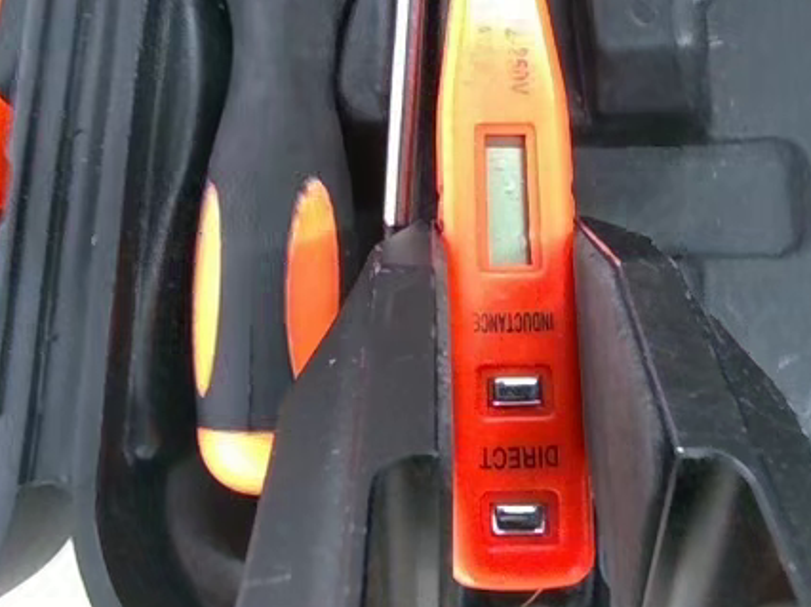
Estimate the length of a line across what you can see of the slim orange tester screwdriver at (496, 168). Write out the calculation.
Actual span: about 1.7 cm
Opposite edges: (436, 171), (571, 165)
Apparent span = sqrt((571 - 436)^2 + (171 - 165)^2) = 135 px
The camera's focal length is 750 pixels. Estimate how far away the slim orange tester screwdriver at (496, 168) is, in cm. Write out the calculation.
Depth = focal length * actual span / apparent span = 750 * 1.7 / 135 = 9.4 cm
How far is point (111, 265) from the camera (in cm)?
10.9
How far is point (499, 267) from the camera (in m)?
0.091
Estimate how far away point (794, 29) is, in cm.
11.7
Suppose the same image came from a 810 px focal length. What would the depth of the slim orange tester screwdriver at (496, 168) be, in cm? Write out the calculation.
Depth = focal length * actual span / apparent span = 810 * 1.7 / 135 = 10.2 cm
